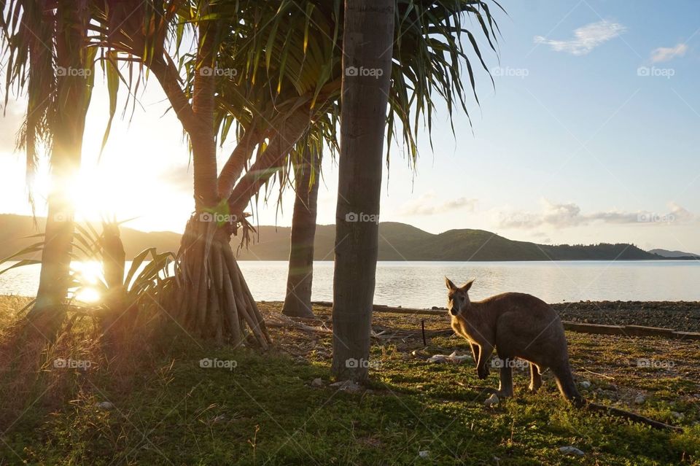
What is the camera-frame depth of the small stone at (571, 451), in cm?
433.6
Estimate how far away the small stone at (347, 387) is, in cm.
607.8
